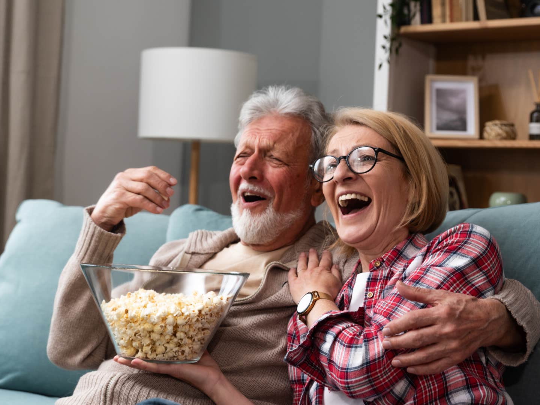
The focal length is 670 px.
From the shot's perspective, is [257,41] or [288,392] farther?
[257,41]

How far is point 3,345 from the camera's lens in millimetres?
1775

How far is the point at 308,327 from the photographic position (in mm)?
1171

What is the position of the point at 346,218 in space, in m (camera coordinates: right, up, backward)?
(0.14, -0.03, -1.26)

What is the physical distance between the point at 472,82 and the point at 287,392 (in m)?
1.75

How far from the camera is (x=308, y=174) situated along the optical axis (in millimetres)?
1559

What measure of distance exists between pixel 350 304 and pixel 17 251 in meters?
1.08

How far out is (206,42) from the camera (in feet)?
11.9

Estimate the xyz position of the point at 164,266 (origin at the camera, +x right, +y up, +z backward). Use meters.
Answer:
(-0.25, -0.15, -1.59)

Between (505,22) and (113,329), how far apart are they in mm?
1941

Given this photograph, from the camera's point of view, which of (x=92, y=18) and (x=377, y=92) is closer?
(x=377, y=92)

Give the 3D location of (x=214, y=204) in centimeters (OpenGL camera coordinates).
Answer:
(-30, -1, -361)

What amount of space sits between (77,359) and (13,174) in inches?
59.2

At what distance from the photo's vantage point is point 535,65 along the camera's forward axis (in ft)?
8.84

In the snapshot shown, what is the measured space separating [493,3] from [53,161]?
193cm

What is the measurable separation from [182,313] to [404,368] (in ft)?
1.24

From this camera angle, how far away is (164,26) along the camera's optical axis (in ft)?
11.6

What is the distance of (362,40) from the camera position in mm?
3144

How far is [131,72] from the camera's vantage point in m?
3.42

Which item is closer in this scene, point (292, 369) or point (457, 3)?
point (292, 369)

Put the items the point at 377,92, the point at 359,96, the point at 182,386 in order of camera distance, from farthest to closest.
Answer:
the point at 359,96 → the point at 377,92 → the point at 182,386

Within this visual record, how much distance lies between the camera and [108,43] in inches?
130

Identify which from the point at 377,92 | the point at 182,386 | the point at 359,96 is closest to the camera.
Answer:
the point at 182,386
